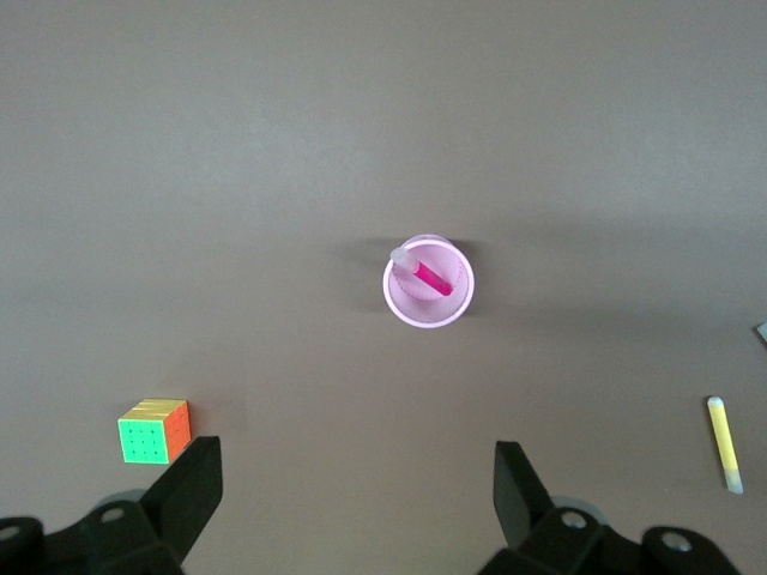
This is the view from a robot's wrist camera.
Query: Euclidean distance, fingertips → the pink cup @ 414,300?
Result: The gap is 15.6 inches.
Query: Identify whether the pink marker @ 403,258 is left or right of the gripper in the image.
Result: The answer is right.
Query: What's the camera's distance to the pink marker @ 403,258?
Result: 17.6 inches.
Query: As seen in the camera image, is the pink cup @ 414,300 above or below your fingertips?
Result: In the camera image, the pink cup @ 414,300 is above the fingertips.
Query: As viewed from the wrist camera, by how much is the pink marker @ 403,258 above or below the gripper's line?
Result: The pink marker @ 403,258 is 2.8 inches up.
